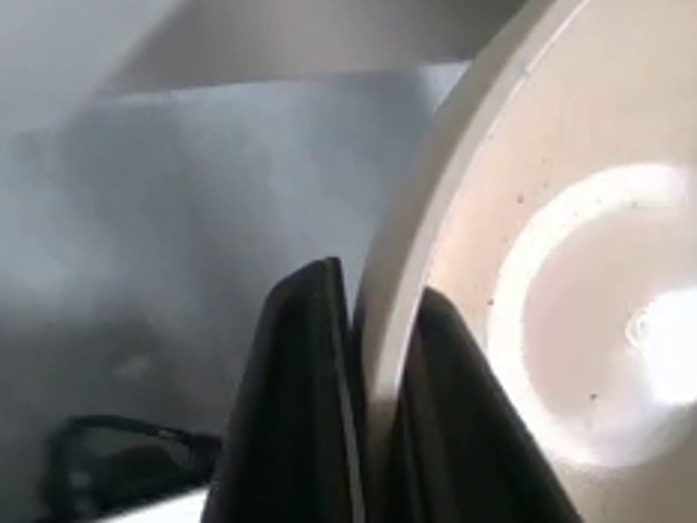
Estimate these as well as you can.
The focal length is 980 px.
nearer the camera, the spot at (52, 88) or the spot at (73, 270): The spot at (52, 88).
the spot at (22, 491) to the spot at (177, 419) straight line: 5 in.
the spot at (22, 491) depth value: 28 in.
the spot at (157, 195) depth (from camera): 29 in.
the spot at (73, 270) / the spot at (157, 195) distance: 3 in.
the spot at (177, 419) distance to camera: 30 in.
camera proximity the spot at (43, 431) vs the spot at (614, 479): The spot at (614, 479).
